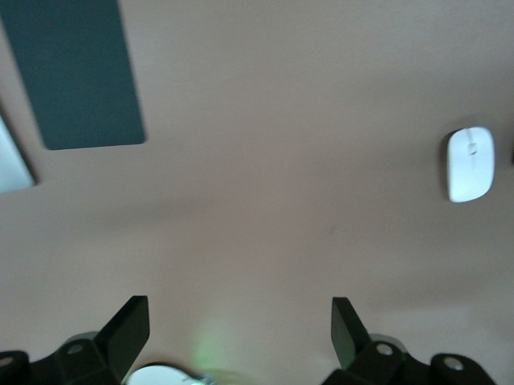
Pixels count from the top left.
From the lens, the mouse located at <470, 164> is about 43.0 cm away.
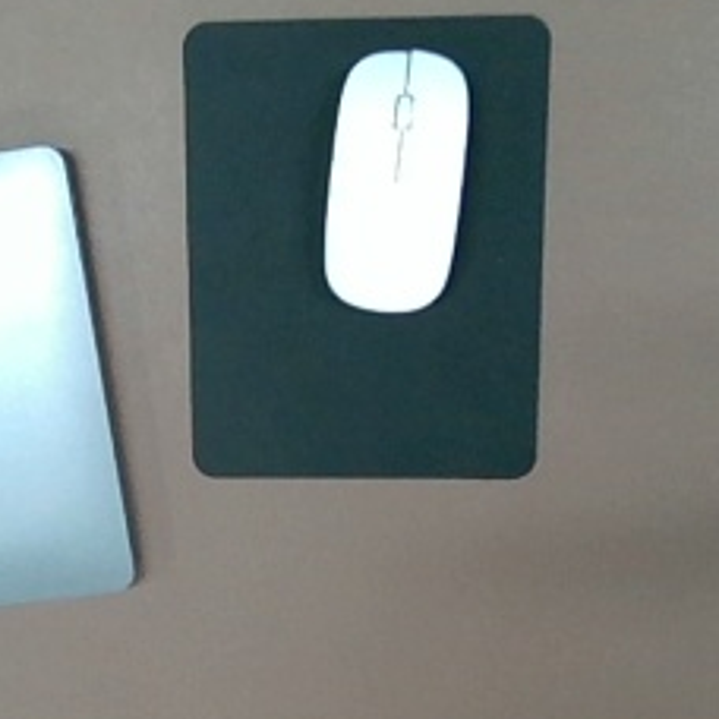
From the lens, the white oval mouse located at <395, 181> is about 54.0 cm away.
